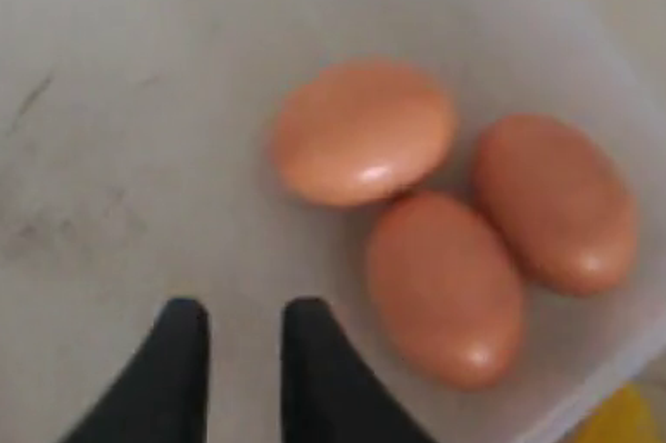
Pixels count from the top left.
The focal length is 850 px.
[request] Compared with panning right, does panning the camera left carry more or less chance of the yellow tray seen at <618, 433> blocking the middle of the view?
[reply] less
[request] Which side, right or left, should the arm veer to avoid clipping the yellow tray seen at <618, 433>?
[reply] left
